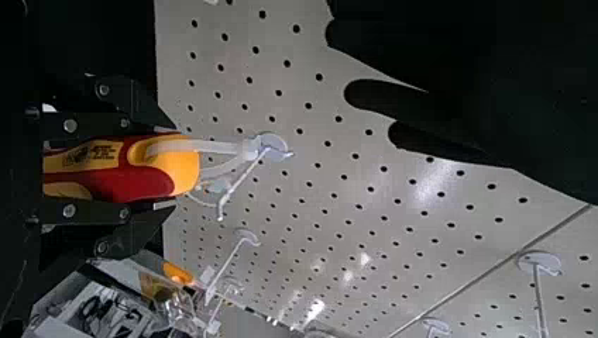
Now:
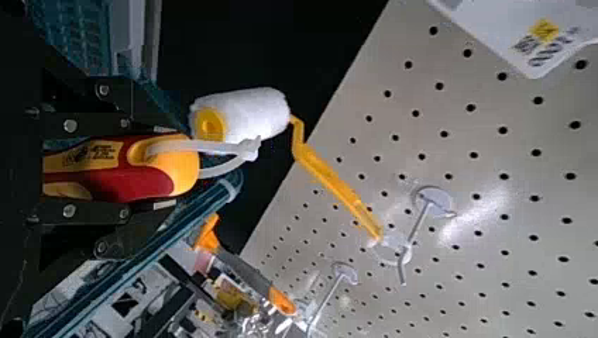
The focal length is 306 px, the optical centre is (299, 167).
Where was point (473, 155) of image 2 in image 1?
[278, 93]
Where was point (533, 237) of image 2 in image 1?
[355, 155]
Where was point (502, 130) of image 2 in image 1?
[288, 63]
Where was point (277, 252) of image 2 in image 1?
[188, 235]
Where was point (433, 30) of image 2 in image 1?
out of view
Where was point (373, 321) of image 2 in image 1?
[288, 277]
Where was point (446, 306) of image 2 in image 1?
[329, 242]
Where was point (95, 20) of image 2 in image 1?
out of view
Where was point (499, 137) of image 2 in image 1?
[288, 70]
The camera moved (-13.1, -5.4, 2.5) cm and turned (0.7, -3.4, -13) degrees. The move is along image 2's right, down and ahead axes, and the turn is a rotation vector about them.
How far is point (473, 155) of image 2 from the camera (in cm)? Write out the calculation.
Same point in image 1: (278, 93)
Lens distortion: small
With the camera's turn undone = (278, 93) rotated by (-0.7, 3.4, 13) degrees = (313, 96)
Parallax in x = 313 - 473 = -160 px
Pixels from centre = 313 - 299 = 14 px
Depth = (focal length * move right - pixels from centre * move ahead) / parallax = (306 * (-13.1) - 14 * 2.5) / (-160) = (-4008.6 - 35) / (-160) = -4043.6 / (-160) = 25.3 cm
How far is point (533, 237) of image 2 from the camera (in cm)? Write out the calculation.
Same point in image 1: (355, 155)
Lens distortion: small
With the camera's turn undone = (355, 155) rotated by (-0.7, 3.4, 13) degrees = (375, 174)
Parallax in x = 375 - 533 = -158 px
Pixels from centre = 375 - 299 = 76 px
Depth = (focal length * move right - pixels from centre * move ahead) / parallax = (306 * (-13.1) - 76 * 2.5) / (-158) = (-4008.6 - 190) / (-158) = -4198.6 / (-158) = 26.6 cm
